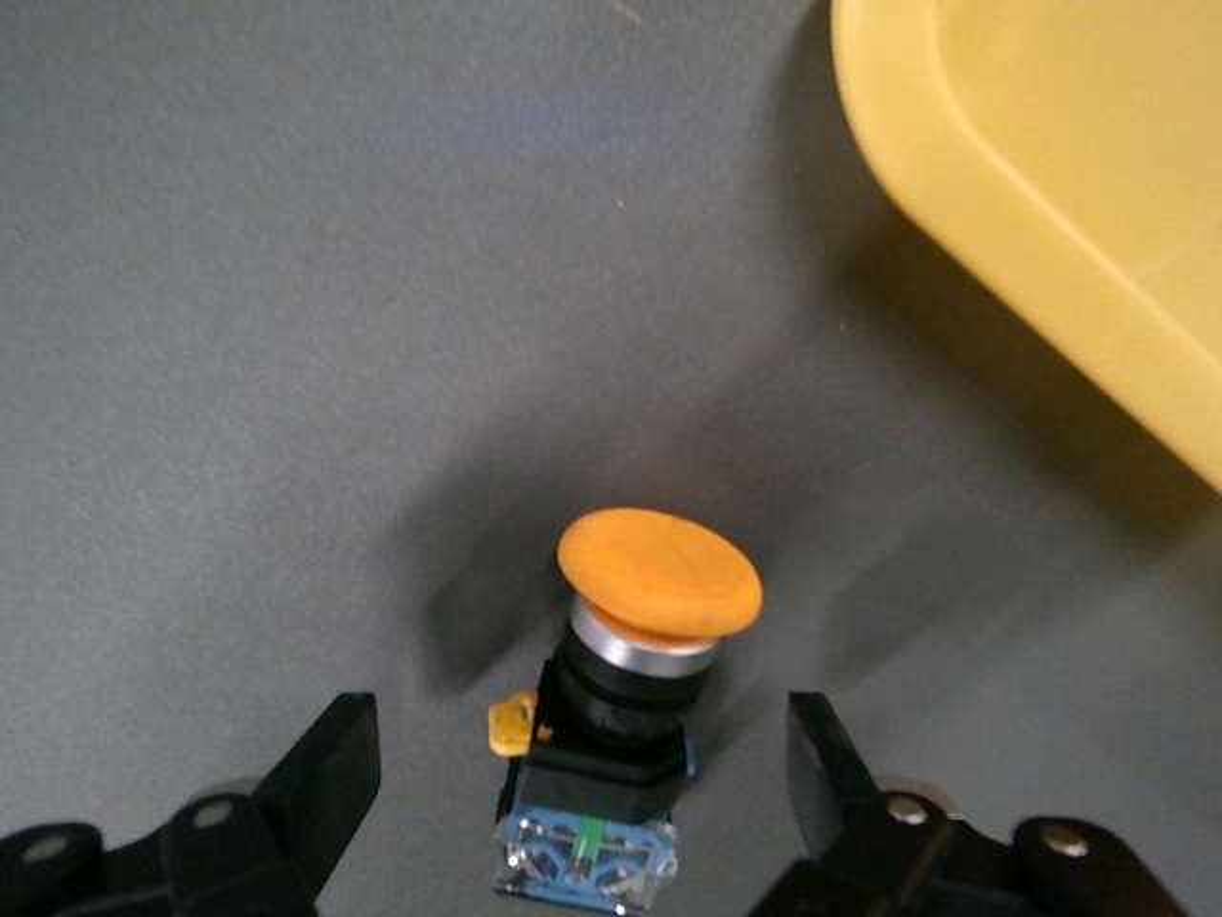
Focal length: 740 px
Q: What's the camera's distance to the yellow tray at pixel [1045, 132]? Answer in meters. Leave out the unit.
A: 0.134
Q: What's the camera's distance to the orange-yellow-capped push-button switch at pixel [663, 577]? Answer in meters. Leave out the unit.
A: 0.135
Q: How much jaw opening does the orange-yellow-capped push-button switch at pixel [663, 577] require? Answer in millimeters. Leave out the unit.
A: 36
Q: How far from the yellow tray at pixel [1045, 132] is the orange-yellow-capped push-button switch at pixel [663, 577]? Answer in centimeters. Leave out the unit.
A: 10.7
